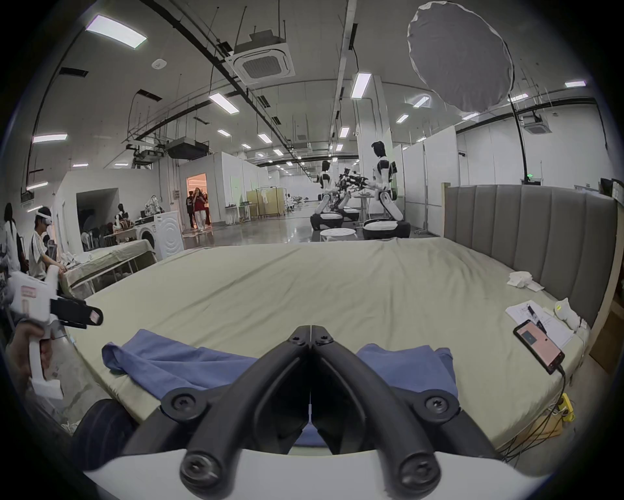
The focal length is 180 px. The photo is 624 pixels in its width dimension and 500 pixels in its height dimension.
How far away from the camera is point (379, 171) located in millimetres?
2340

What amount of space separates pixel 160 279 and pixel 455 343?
113.8cm

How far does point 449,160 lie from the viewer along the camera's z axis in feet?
6.61

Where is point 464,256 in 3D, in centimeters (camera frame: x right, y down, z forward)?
(72.8, 2.8, 68.6)

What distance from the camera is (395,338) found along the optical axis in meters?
0.33

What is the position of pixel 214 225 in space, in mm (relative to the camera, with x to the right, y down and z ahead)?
(-4109, -1051, 6991)

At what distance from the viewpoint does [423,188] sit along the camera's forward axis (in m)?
2.98

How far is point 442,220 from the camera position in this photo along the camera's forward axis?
106.2 cm

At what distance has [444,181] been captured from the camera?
228.5 cm

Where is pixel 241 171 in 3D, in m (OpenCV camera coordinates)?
(-3.246, -3.613, 7.619)

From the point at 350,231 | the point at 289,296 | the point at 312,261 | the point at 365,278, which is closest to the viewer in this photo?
the point at 289,296

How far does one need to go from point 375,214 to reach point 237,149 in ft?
23.80

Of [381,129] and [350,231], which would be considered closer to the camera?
[350,231]

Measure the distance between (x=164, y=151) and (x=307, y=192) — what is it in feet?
21.52

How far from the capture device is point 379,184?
2305 mm

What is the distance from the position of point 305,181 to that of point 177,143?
5455 millimetres

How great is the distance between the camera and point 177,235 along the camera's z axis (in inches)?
101.30

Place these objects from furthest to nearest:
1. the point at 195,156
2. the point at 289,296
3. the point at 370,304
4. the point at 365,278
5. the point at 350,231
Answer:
the point at 195,156 → the point at 350,231 → the point at 365,278 → the point at 289,296 → the point at 370,304

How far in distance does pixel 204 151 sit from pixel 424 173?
7606mm

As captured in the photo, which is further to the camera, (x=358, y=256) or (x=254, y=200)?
(x=254, y=200)

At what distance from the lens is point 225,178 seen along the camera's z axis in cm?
653.9

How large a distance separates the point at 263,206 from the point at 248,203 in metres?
0.68

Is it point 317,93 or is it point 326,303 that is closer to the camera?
point 326,303
